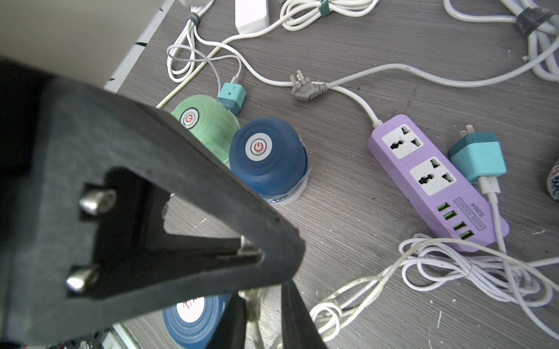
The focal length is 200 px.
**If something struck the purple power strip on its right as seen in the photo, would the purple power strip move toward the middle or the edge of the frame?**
the middle

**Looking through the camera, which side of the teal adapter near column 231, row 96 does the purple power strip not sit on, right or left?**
left

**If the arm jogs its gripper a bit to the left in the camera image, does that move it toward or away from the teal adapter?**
toward

